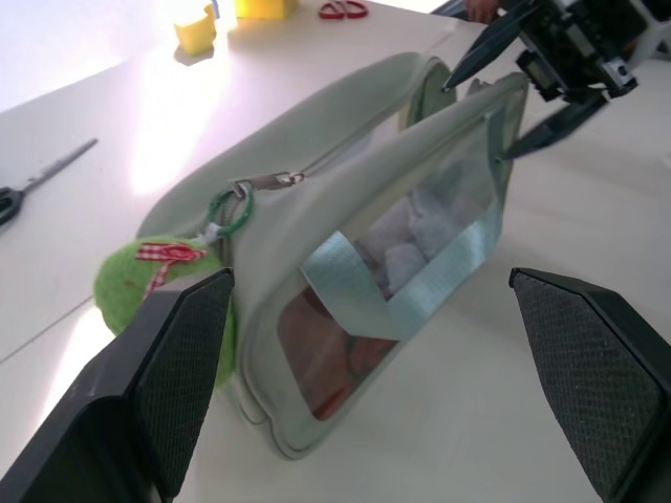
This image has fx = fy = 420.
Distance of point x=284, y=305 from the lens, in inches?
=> roughly 6.4 inches
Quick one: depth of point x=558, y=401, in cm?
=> roughly 8.2 centimetres
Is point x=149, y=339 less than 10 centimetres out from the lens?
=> yes
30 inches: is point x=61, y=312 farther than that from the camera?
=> no
